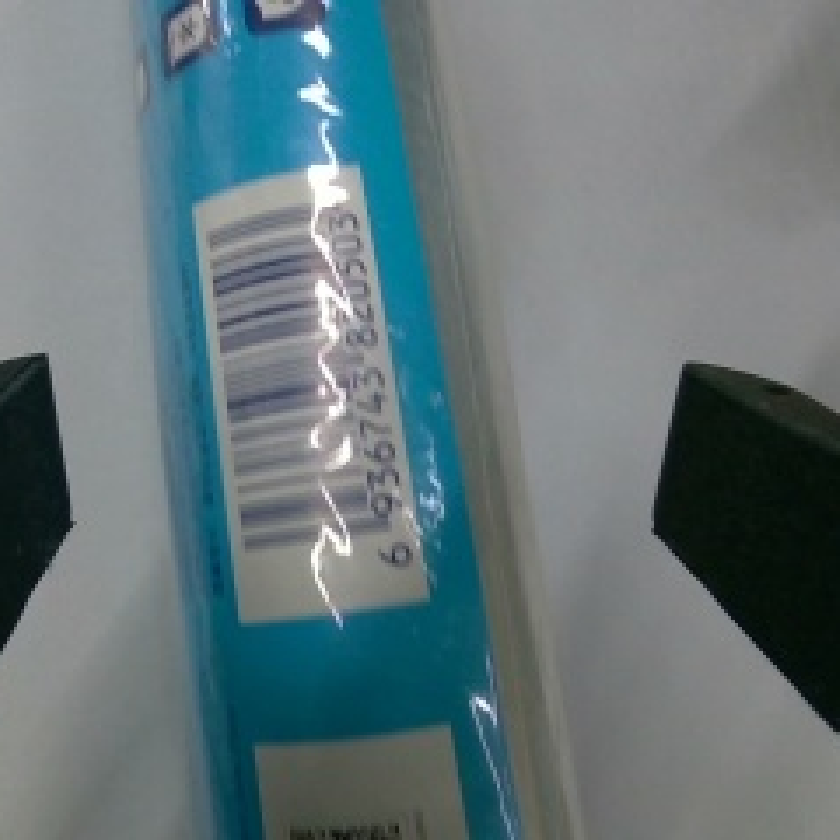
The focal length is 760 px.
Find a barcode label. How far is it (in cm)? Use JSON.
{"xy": [330, 558], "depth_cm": 9.8}
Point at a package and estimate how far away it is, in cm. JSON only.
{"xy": [379, 712], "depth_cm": 9.4}
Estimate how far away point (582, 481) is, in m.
0.158
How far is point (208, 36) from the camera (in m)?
0.111
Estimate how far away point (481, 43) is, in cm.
17.8
